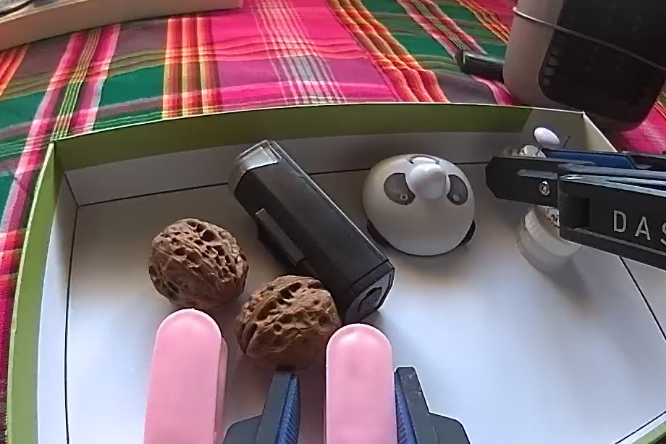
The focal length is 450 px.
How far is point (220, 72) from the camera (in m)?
0.22
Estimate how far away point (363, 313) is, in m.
0.14
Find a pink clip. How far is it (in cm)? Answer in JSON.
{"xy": [187, 366], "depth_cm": 10.4}
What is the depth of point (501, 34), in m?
0.33
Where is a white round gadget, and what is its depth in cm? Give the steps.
Pixel: (416, 199)
Edge pixels: (418, 153), (418, 255)
Span in pixels = 255 − 153 = 102 px
Actual span ≈ 3.9 cm
Distance = focal length × actual span ÷ span in pixels = 450 × 3.9 ÷ 102 = 17.2 cm
